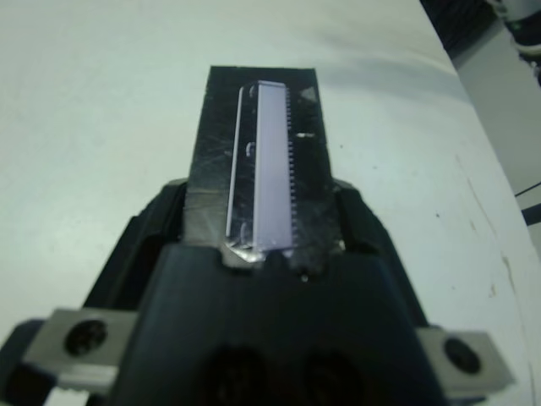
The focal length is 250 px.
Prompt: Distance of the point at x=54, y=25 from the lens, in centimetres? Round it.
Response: 21 centimetres

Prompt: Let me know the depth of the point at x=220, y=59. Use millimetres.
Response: 243 millimetres

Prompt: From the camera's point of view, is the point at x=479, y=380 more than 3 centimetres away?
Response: Yes

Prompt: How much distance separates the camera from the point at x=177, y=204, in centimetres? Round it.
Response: 9 centimetres

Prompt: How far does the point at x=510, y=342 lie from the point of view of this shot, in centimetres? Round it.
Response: 17 centimetres

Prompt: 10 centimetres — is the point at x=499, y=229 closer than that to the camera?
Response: No

